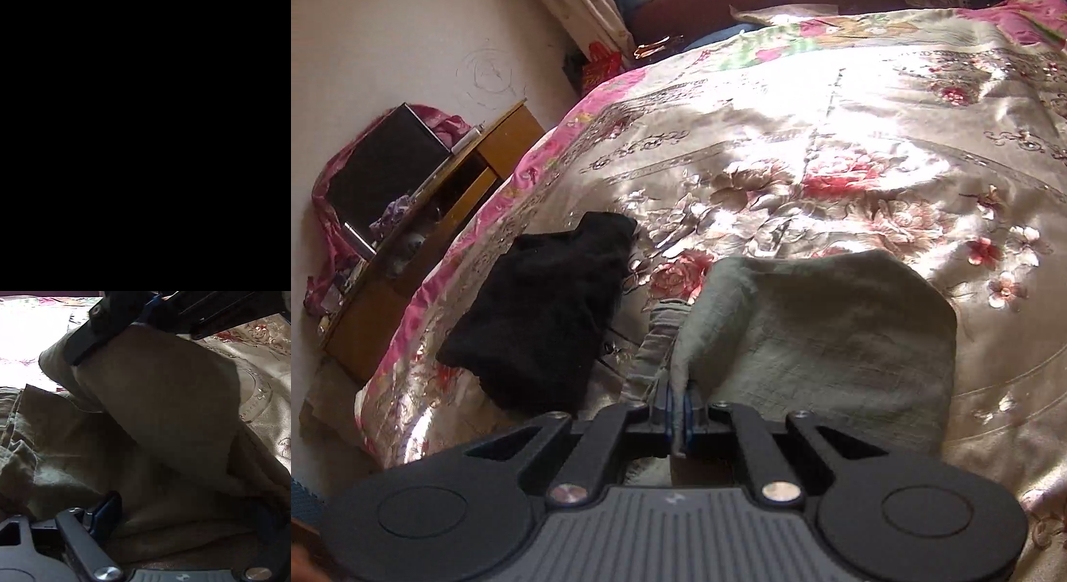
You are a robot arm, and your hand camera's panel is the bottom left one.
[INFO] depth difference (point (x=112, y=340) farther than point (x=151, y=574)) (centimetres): 6
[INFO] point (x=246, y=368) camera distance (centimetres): 47
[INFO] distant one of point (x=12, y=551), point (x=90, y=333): point (x=90, y=333)
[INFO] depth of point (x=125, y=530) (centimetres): 13
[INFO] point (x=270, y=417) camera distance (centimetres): 32
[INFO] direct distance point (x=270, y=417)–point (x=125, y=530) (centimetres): 27
